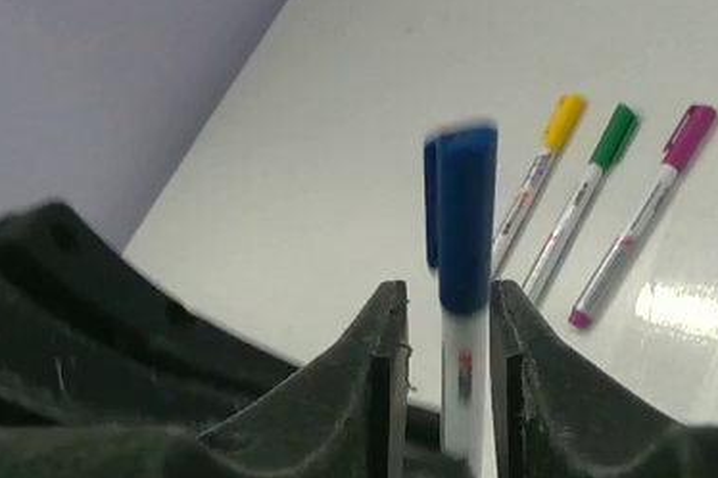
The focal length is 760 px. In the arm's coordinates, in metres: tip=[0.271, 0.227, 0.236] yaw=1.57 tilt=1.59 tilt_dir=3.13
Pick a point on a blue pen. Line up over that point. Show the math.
Blue pen: pixel (461, 342)
Spot straight below the gripper: (455, 301)
Error right in the image ≈ -0.006 m
Error up in the image ≈ -0.001 m
Image right, in the arm's axes = (cos(yaw), sin(yaw)) = (cos(1.57), sin(1.57)) = (0.001, 1.000)
Image up, in the arm's axes = (-sin(yaw), cos(yaw)) = (-1.000, 0.001)
Move = error right * image right + error up * image up = -0.006 * (0.001, 1.000) + (-0.001) * (-1.000, 0.001) = (0.001, -0.006) m
Target = tip + move = (0.271, 0.227) + (0.001, -0.006) = (0.272, 0.221) m
Distance to move = sqrt(0.001^2 + (-0.006)^2) = 0.006 m
Already lined up (within 0.02 m)? 0.006 < 0.02, so yes
